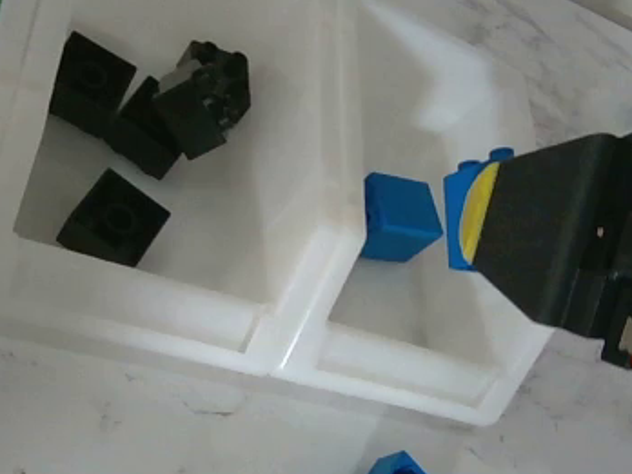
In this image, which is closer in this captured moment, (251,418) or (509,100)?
(251,418)

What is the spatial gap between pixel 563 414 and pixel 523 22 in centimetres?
33.6

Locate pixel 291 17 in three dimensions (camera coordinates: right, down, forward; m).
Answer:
(-0.012, -0.102, 0.338)

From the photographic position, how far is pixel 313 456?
12.11 inches

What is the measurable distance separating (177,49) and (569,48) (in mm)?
395

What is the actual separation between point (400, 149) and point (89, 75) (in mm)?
184

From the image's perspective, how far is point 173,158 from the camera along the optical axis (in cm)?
30.8

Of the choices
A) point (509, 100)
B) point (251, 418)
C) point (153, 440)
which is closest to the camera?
point (153, 440)

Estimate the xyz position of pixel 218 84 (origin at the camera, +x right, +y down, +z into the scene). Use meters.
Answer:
(-0.046, -0.071, 0.335)

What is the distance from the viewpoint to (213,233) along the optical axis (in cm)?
32.5

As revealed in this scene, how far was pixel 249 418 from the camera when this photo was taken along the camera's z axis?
299 mm

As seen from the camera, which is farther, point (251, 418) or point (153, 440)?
point (251, 418)

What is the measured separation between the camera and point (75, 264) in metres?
0.236

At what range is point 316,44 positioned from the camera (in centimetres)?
31.1

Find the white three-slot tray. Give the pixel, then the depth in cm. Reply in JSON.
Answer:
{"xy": [133, 335], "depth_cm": 25.2}

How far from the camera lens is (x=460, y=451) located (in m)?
0.355

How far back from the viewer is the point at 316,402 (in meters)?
0.322

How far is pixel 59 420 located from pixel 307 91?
0.166 meters
